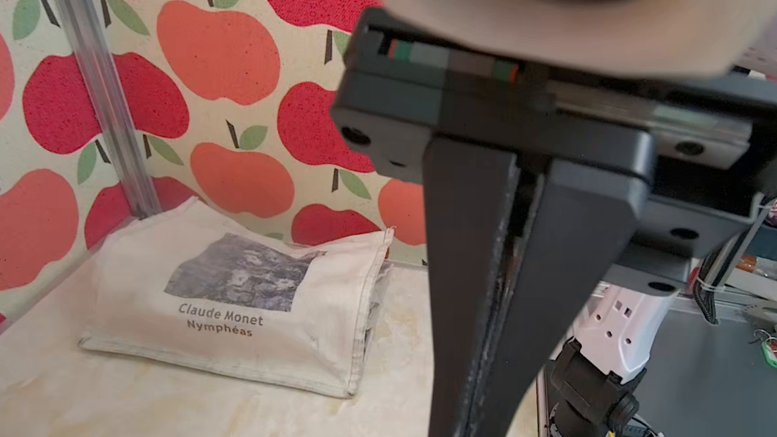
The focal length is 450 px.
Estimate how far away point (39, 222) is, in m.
0.66
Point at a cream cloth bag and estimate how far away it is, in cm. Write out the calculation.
Position in the image: (221, 301)
Edges: (97, 262), (374, 315)
Apparent size = sqrt((374 - 97)**2 + (315 - 262)**2) = 282 px
True size ~ 35.6 cm
Distance = focal length * true size / apparent size = 450 * 35.6 / 282 = 56.8 cm
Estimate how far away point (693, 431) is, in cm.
58.4
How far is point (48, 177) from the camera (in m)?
0.67
